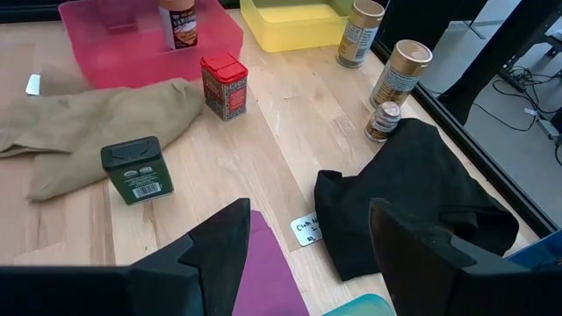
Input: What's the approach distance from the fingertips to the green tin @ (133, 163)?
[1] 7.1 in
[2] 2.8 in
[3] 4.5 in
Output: 1
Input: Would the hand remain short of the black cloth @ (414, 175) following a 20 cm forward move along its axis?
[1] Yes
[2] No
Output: 1
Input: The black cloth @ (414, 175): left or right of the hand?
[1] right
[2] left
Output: 1
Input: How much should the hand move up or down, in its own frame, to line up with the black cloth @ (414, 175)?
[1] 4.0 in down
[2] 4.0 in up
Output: 1
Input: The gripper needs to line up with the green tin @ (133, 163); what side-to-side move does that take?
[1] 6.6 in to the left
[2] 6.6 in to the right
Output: 1
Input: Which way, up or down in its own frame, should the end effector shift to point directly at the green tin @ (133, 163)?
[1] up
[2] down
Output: 2
